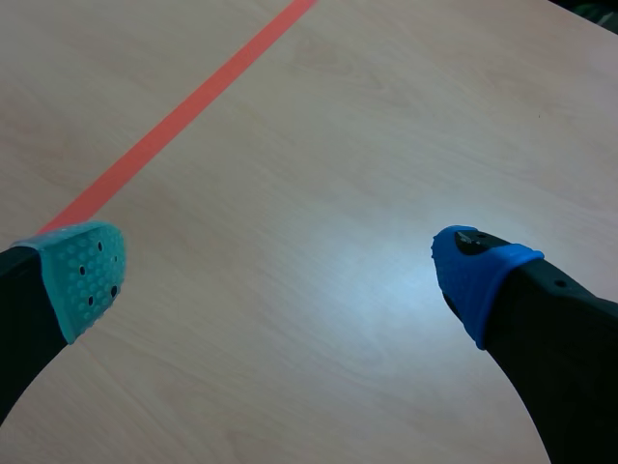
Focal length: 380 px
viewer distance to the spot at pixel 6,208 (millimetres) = 282
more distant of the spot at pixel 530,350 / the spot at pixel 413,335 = spot at pixel 413,335
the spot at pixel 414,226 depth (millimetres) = 330
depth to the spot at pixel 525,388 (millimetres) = 81
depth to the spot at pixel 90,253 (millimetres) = 95
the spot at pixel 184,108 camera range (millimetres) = 341
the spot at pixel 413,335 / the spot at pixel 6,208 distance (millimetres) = 326
